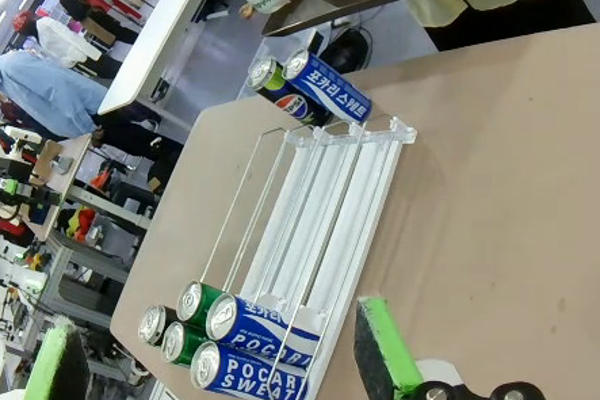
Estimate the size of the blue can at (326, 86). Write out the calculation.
Actual size ≈ 13.7 cm
Edges: (288, 59), (368, 115)
Apparent size = √((368 - 288)² + (115 - 59)²) = 98 px
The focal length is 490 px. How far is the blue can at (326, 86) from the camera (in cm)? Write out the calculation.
Distance from the camera = focal length · actual size / apparent size = 490 · 13.7 / 98 = 68.5 cm
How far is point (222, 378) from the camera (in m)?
0.485
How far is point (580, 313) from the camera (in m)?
0.345
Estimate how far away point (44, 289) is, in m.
2.378
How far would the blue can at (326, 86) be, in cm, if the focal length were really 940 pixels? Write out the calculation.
Distance from the camera = focal length · actual size / apparent size = 940 · 13.7 / 98 = 131.4 cm
